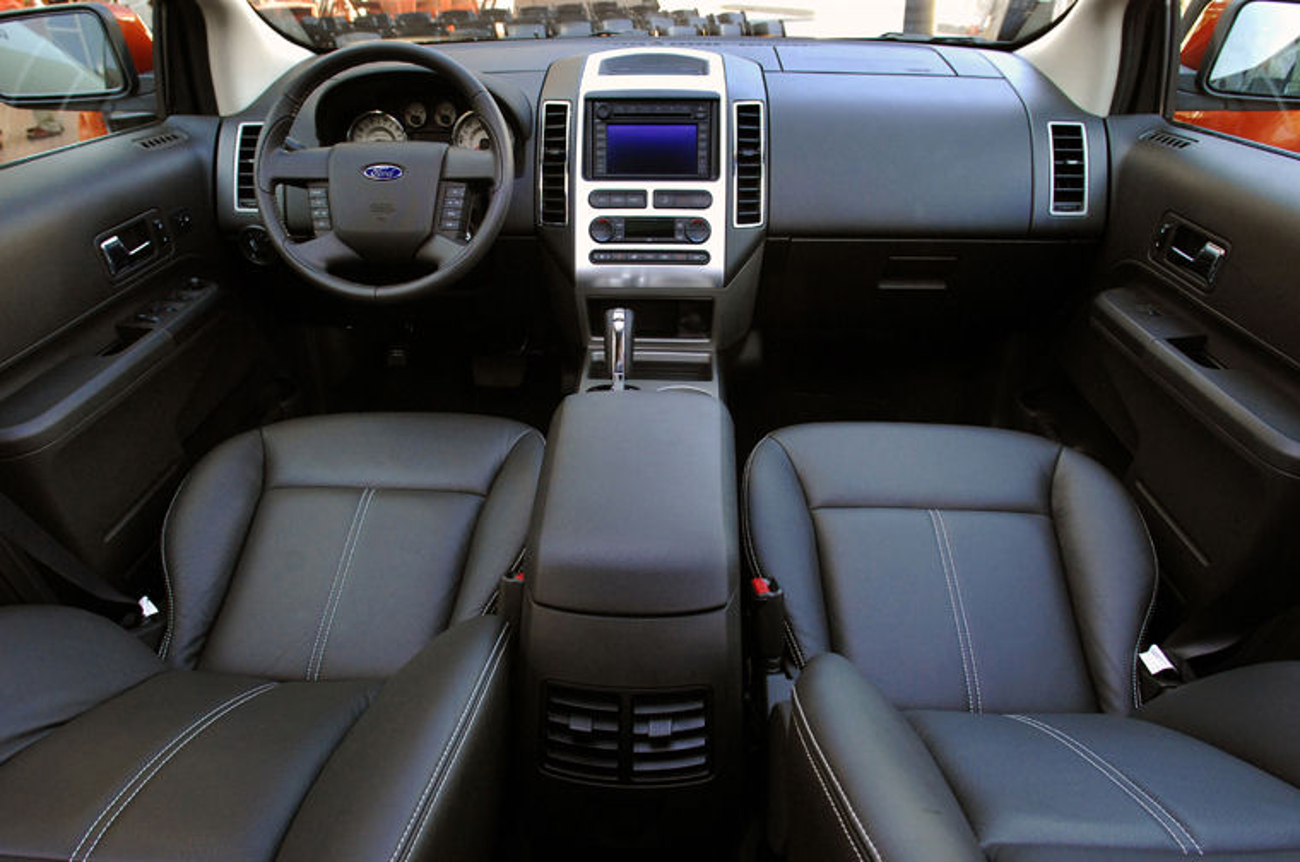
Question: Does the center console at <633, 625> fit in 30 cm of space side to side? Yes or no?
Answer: yes

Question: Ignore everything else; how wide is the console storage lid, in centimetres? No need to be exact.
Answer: 23 cm

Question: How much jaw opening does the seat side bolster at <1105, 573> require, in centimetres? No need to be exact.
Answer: 11 cm

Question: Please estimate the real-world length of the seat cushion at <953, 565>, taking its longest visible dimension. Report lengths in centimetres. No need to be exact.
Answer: 54 cm

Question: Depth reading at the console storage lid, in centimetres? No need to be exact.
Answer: 91 cm

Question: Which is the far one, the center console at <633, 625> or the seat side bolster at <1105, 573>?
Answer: the seat side bolster

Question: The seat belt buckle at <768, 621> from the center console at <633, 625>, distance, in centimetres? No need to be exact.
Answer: 22 cm

